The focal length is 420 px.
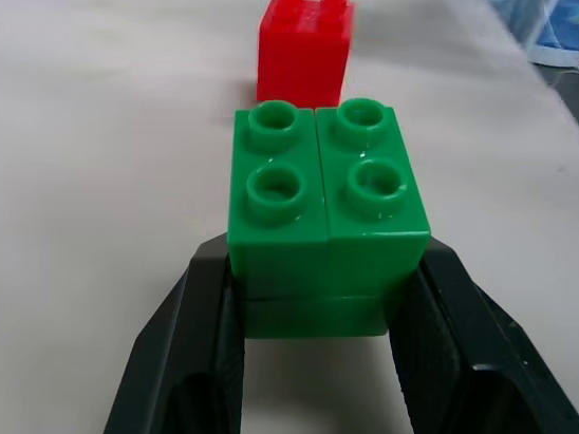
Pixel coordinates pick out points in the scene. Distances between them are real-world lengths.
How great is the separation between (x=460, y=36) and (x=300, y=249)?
0.204 m

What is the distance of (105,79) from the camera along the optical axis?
16.5cm

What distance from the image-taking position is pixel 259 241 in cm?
6.8

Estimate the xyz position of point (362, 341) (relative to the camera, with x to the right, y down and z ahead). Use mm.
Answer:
(15, 26, 89)

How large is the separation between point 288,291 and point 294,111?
35 mm

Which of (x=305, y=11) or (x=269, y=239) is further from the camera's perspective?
(x=305, y=11)

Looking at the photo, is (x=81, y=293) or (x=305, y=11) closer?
(x=81, y=293)

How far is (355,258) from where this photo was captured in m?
0.072

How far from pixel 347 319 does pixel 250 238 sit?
30mm

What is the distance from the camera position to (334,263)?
72 mm

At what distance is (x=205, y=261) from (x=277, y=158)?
0.024 metres

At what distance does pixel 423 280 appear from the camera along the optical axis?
75mm

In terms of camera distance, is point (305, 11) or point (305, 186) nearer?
point (305, 186)

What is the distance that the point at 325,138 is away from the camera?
0.083m

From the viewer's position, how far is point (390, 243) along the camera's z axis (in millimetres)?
70

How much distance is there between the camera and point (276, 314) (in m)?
0.083

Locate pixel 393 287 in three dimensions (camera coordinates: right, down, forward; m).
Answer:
(0.019, 0.013, 0.078)

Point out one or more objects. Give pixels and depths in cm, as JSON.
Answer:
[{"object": "green cube", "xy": [325, 213], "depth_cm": 7.1}]
